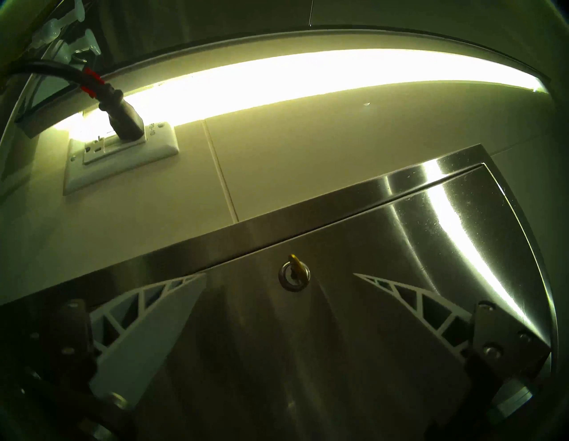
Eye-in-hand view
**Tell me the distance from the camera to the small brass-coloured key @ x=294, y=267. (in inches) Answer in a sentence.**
The picture puts the small brass-coloured key @ x=294, y=267 at a depth of 5.9 inches.

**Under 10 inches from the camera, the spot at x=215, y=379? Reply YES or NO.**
YES

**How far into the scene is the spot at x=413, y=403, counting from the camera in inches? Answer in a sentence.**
From where the picture was taken, the spot at x=413, y=403 is about 4.8 inches away.

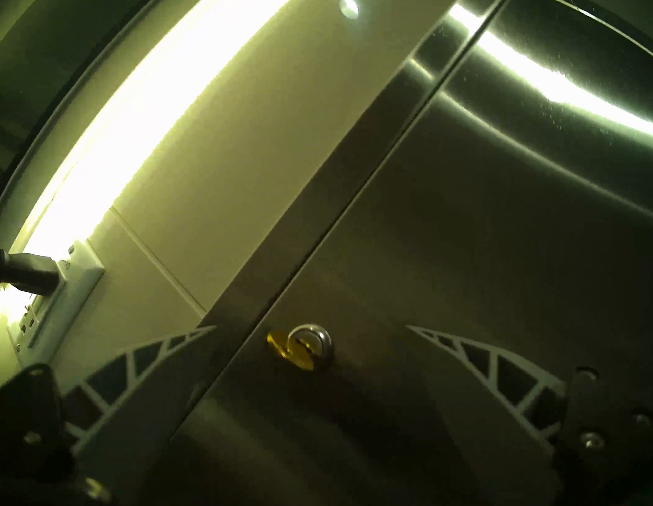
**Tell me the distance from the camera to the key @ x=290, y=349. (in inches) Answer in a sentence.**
The picture puts the key @ x=290, y=349 at a depth of 5.1 inches.

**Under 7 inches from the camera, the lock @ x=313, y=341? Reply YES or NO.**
YES

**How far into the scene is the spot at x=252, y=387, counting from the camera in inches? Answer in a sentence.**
From where the picture was taken, the spot at x=252, y=387 is about 5.2 inches away.

